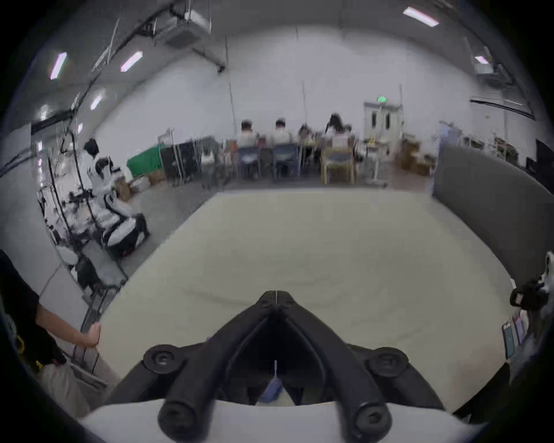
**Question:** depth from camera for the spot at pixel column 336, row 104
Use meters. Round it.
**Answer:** The camera is 4.5m from the spot at pixel column 336, row 104.

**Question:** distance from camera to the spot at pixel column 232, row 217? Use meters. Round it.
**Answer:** 1.0m or so.

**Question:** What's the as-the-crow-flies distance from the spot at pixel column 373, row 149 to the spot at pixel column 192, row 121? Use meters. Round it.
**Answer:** roughly 6.7m

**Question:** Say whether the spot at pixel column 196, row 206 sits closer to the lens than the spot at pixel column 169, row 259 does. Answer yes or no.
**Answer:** No.

